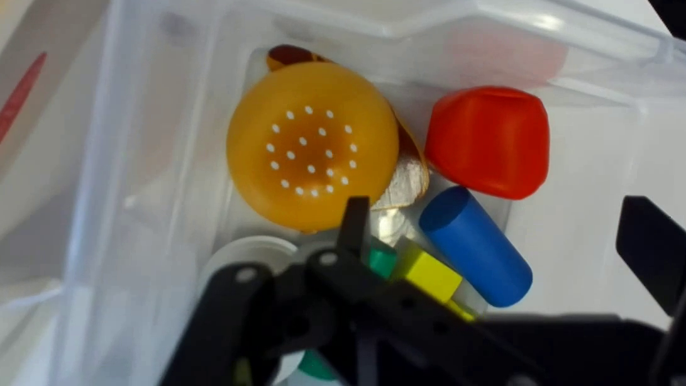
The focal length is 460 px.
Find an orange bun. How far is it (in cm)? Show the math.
Pixel: (308, 146)
Opposite edges: (267, 220), (356, 74)
Size in pixels = sqrt((356 - 267)^2 + (220 - 74)^2) = 171 px
Physical size: about 6.9 cm
Depth = focal length * physical size / size in pixels = 460 * 6.9 / 171 = 18.6 cm
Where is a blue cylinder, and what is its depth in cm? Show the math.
Pixel: (475, 247)
Opposite edges: (434, 198), (520, 299)
Size in pixels = sqrt((520 - 434)^2 + (299 - 198)^2) = 133 px
Physical size: about 6.7 cm
Depth = focal length * physical size / size in pixels = 460 * 6.7 / 133 = 23.2 cm
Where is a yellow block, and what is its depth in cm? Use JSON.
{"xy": [431, 276], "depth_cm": 22.3}
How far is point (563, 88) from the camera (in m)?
0.190
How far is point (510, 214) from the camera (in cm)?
25.8
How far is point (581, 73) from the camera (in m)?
0.160
